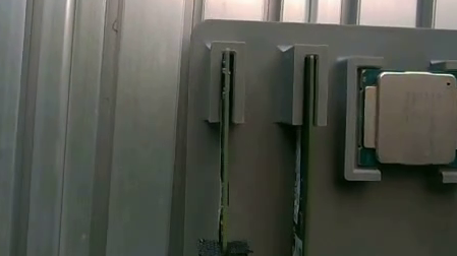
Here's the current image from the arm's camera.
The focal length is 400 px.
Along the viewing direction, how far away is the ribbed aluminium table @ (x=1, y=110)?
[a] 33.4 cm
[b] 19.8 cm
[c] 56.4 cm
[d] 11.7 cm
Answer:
b
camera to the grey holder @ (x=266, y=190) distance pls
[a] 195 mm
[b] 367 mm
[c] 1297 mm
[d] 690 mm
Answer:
a
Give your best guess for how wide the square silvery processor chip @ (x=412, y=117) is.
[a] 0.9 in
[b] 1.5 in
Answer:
b
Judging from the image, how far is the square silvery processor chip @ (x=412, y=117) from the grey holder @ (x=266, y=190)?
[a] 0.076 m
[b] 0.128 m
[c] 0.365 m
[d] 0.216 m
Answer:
a
